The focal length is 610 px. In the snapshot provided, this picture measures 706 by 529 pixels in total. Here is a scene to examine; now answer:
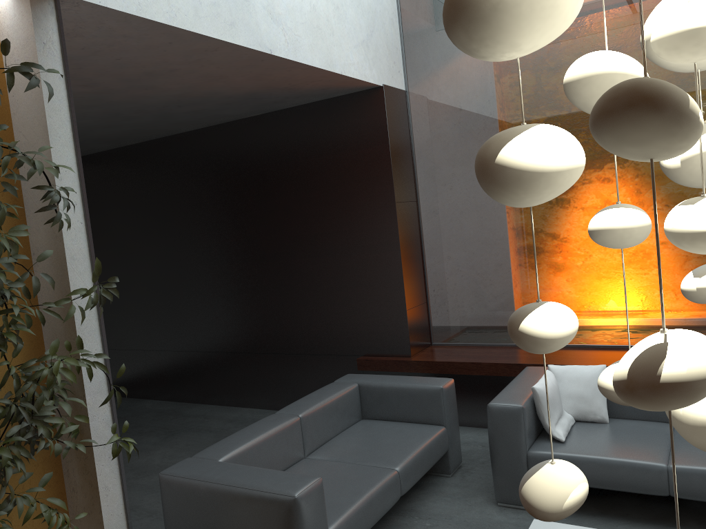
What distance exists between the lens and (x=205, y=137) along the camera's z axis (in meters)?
6.38

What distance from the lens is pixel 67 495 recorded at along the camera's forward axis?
2854mm

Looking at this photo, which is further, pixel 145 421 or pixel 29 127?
pixel 145 421

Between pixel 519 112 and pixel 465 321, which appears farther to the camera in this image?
pixel 465 321

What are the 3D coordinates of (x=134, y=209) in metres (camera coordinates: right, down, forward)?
(-2.52, -0.64, 7.06)

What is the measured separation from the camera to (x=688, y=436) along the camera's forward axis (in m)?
0.65

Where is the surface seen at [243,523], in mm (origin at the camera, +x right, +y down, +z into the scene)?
(-524, 1237, 2914)

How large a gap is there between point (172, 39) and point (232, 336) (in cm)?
367

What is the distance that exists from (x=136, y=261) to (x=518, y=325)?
276 inches

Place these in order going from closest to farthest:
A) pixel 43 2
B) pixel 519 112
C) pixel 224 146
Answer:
1. pixel 43 2
2. pixel 519 112
3. pixel 224 146

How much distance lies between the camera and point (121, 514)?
9.24 ft

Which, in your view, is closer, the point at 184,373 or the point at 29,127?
the point at 29,127

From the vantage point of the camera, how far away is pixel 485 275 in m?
5.52

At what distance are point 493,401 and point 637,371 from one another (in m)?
3.49

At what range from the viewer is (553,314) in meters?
0.68

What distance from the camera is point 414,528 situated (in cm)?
366

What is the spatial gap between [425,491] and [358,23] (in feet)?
12.0

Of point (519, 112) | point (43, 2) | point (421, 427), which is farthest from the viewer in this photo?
point (519, 112)

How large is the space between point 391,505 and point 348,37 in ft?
11.4

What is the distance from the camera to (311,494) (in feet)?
9.36

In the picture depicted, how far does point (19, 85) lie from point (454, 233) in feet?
12.6

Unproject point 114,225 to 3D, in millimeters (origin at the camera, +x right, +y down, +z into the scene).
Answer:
(-2832, -463, 7270)

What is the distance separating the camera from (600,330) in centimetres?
507
